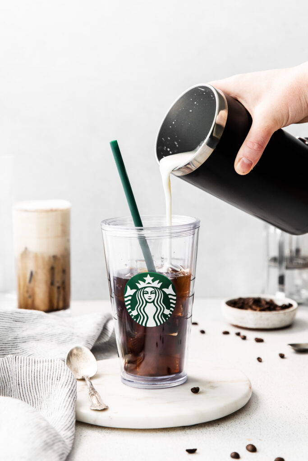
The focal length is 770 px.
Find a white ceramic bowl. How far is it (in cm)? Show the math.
Position in the image: (260, 314)
Opposite edges: (224, 314), (295, 314)
Size in the image = 295 − 224 = 71 px
Physical size ≈ 8.7 cm
Distance = focal length × physical size ÷ size in the image = 770 × 8.7 ÷ 71 = 94.4 cm
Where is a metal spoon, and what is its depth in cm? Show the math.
Position in the image: (85, 372)
Opposite edges: (75, 346), (100, 409)
Size in the image = √((100 − 75)² + (409 − 346)²) = 68 px
Physical size ≈ 6.8 cm
Distance = focal length × physical size ÷ size in the image = 770 × 6.8 ÷ 68 = 77.0 cm
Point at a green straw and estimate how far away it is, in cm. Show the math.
Position in the image: (132, 204)
Opposite edges: (112, 141), (152, 271)
Size in the image = √((152 − 112)² + (271 − 141)²) = 136 px
Physical size ≈ 12.8 cm
Distance = focal length × physical size ÷ size in the image = 770 × 12.8 ÷ 136 = 72.5 cm
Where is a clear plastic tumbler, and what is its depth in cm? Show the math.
Position in the image: (151, 296)
Opposite edges: (150, 217), (154, 387)
Size in the image = √((154 − 150)² + (387 − 217)²) = 170 px
Physical size ≈ 16.1 cm
Distance = focal length × physical size ÷ size in the image = 770 × 16.1 ÷ 170 = 72.9 cm
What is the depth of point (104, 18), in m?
1.068
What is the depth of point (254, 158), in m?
0.691
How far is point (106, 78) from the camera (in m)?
1.084
